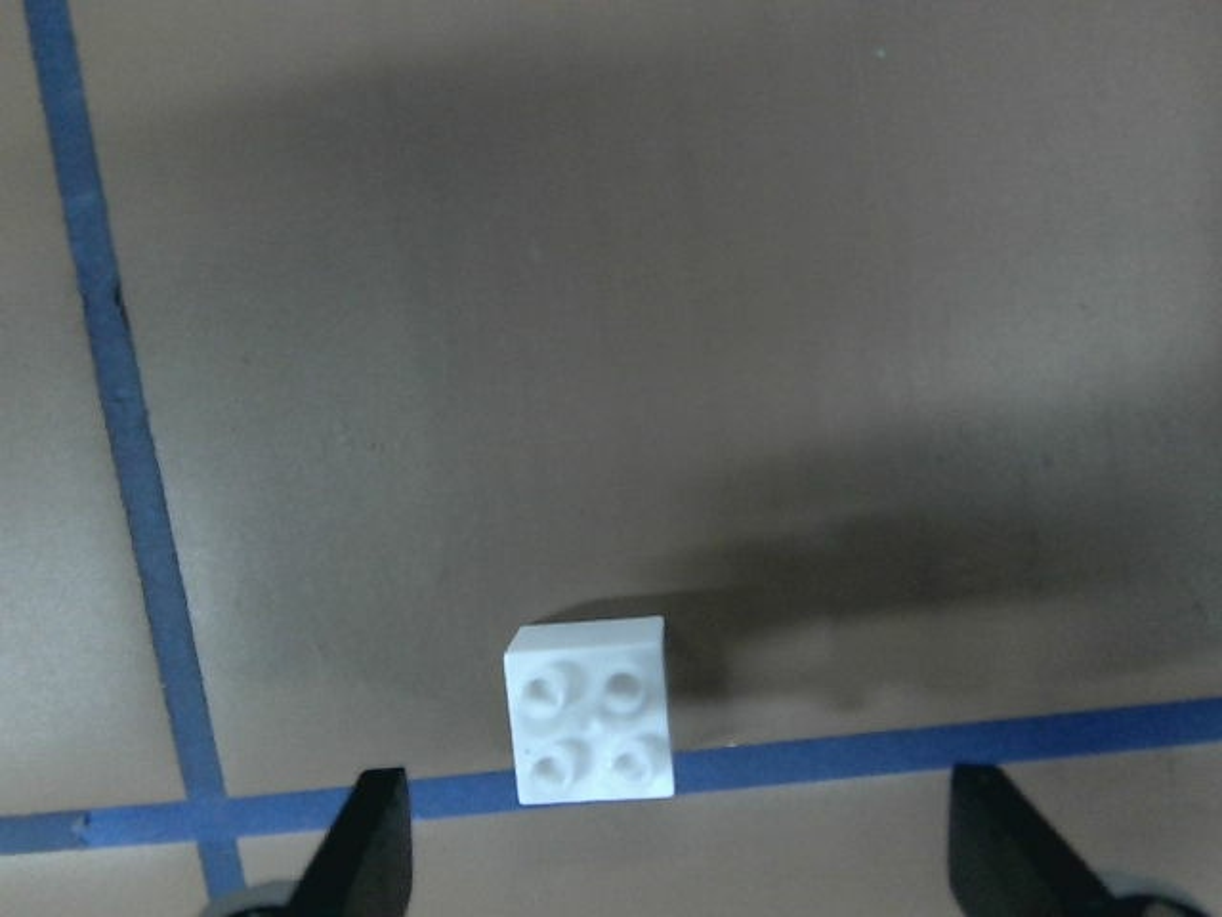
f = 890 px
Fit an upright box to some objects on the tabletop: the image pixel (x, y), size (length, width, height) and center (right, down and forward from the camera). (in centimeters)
- white toy brick: [587, 702]; [3.1, 3.0, 2.5]; [-0.3, 4.9, 18.0] cm

